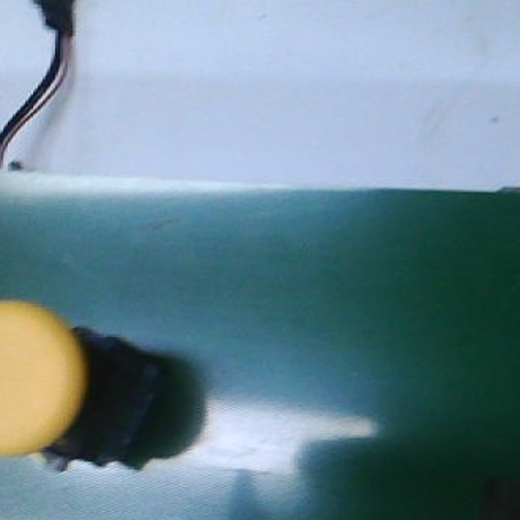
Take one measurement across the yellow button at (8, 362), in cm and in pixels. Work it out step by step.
Real size ≈ 3.5 cm
Edges: (8, 301), (8, 454)
Apparent size = 454 - 301 = 153 px
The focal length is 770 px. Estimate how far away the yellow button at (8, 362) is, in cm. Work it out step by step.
Distance from the camera = focal length * real size / apparent size = 770 * 3.5 / 153 = 17.6 cm
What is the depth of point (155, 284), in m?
0.258
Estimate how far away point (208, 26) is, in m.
0.345
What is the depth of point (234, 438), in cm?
24.6
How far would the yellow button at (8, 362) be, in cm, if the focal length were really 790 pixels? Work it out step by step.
Distance from the camera = focal length * real size / apparent size = 790 * 3.5 / 153 = 18.1 cm
